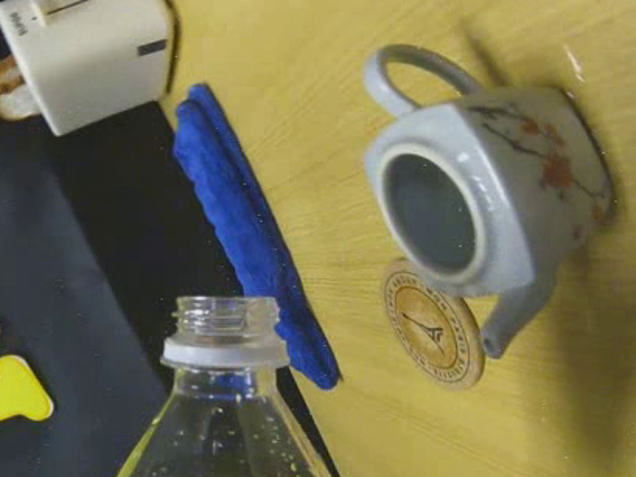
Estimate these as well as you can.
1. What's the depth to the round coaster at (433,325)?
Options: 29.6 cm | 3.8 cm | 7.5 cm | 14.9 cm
29.6 cm
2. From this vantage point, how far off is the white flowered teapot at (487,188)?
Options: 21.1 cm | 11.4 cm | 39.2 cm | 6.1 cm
11.4 cm
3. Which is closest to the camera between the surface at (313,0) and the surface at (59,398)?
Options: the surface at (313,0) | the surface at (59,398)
the surface at (313,0)
